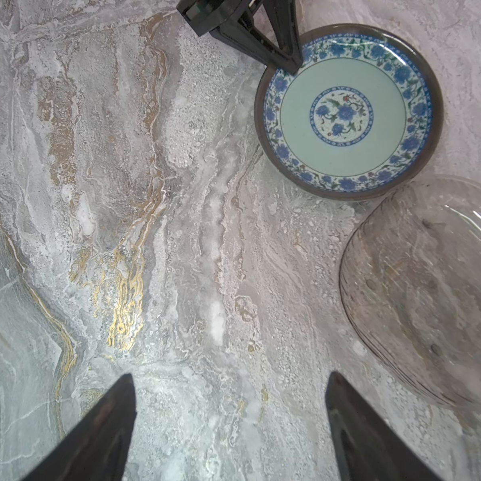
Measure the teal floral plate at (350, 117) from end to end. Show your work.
Real size ≈ 14.7 cm
Endpoints: (285, 174), (415, 50)
Apparent size = √((415 − 285)² + (174 − 50)²) = 180 px
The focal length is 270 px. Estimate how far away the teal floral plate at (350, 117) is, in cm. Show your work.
Distance = focal length × real size / apparent size = 270 × 14.7 / 180 = 22.1 cm
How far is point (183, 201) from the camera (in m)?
0.25
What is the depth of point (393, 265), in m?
0.22
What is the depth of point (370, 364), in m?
0.21
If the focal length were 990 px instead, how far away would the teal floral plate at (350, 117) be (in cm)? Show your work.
Distance = focal length × real size / apparent size = 990 × 14.7 / 180 = 80.8 cm
